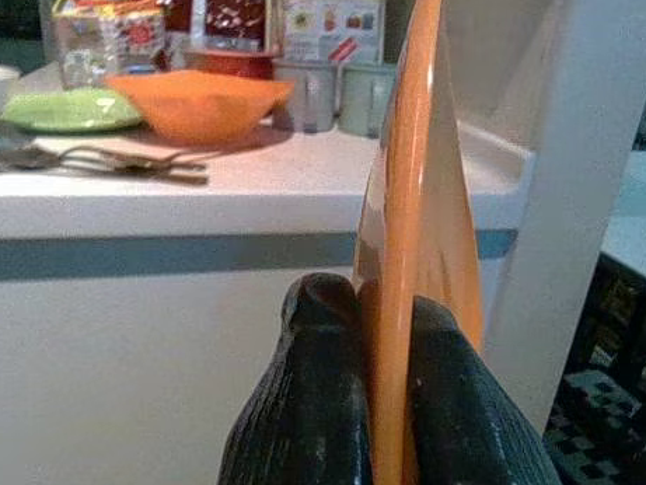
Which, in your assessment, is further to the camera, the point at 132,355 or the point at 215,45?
the point at 215,45

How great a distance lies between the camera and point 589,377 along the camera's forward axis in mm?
1195

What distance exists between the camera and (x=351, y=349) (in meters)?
0.070

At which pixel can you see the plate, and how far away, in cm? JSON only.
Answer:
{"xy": [421, 163], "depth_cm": 7.3}

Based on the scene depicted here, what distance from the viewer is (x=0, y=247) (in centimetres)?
43.9

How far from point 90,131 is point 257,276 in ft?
0.858

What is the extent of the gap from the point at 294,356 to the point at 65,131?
1.961 ft

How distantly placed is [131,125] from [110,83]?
0.063 m

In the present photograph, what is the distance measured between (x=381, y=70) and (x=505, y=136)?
0.190 m

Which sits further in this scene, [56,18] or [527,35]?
[56,18]

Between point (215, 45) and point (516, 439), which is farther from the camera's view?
point (215, 45)

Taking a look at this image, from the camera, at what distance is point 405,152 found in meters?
0.073

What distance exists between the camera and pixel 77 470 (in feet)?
1.780

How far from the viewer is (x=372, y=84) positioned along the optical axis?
2.193 ft

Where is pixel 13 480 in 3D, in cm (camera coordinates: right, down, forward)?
(-29.7, 22.8, 53.3)

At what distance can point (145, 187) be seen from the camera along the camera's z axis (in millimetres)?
446

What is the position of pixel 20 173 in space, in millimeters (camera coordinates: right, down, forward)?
(-244, -56, 458)

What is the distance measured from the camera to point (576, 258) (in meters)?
0.547
